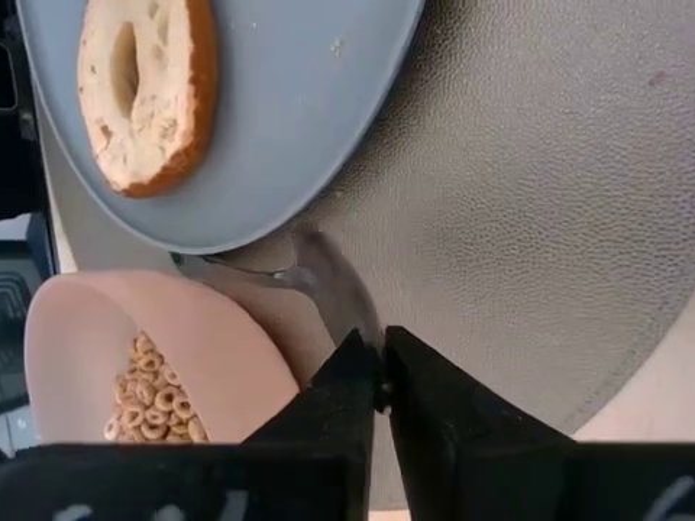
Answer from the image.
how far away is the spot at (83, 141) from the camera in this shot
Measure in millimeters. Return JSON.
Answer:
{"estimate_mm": 260}
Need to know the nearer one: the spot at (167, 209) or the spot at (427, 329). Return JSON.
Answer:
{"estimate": "spot at (427, 329)"}
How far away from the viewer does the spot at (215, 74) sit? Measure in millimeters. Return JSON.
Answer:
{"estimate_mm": 194}
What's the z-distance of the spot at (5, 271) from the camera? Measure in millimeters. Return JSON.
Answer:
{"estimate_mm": 1278}
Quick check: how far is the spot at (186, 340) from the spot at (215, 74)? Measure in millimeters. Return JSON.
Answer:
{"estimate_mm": 111}
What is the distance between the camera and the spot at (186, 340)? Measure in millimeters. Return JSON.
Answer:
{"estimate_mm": 157}
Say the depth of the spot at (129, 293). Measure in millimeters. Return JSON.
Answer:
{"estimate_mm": 169}
